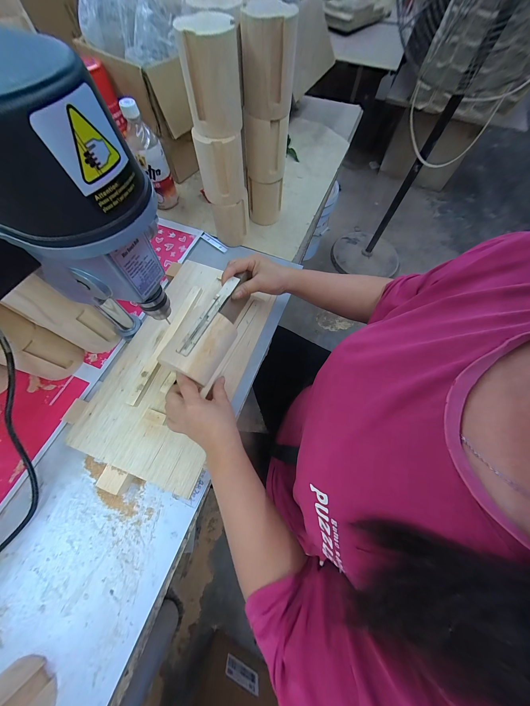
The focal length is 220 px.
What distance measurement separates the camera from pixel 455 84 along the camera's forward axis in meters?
1.376

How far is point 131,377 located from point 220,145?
40.3cm

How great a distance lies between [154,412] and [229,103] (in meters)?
0.476

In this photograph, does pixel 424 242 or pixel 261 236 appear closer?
pixel 261 236

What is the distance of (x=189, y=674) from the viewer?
713 mm

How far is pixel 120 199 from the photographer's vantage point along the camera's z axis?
137 millimetres

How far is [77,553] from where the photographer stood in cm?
31.0

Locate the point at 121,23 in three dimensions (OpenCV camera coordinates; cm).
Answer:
(-30.5, -70.4, 47.9)

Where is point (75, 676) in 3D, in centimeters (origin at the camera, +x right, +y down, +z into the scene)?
(-22.4, 38.2, 26.4)

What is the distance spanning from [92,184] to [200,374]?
0.735 feet

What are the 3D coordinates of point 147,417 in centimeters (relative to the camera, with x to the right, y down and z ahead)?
(-18.1, 9.9, 34.7)

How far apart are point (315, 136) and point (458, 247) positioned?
1.460 metres

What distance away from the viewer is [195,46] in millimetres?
279

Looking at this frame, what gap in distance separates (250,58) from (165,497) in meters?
0.648

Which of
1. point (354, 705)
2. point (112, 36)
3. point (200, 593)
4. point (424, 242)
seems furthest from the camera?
point (424, 242)

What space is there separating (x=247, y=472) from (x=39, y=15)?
1.233 metres

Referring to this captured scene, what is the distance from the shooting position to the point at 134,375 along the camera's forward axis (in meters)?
0.373

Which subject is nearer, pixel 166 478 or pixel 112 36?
pixel 166 478

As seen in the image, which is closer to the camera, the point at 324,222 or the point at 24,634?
the point at 24,634

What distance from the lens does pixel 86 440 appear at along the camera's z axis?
13.20 inches

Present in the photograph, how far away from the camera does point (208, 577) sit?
0.828 m

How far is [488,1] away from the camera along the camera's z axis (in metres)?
0.921

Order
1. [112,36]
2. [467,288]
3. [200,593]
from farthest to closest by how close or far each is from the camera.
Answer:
[200,593] → [112,36] → [467,288]
